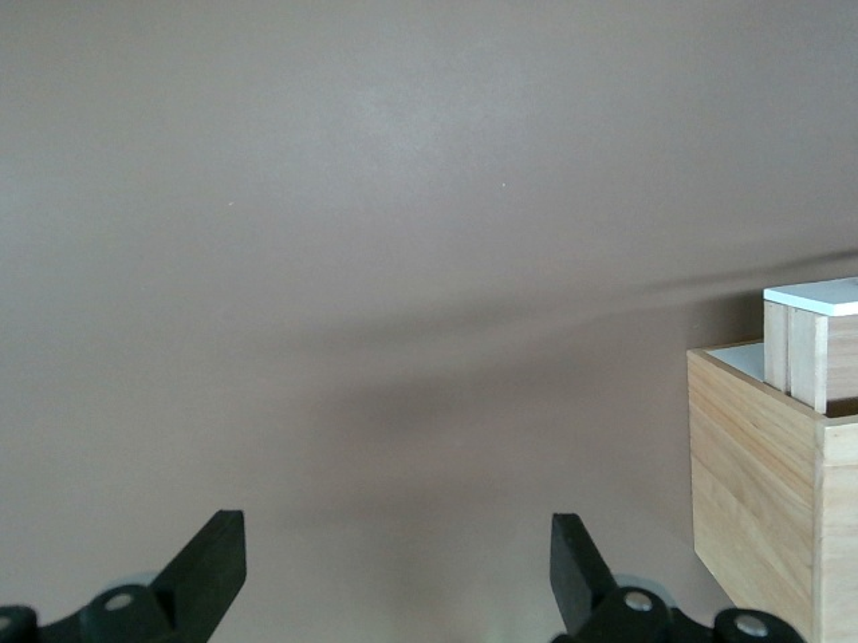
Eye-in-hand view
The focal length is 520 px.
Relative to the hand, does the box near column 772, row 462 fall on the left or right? right
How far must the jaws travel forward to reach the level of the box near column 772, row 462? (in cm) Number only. 27.1
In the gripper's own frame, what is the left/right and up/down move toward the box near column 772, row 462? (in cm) right by 30.1 and down by 7.8
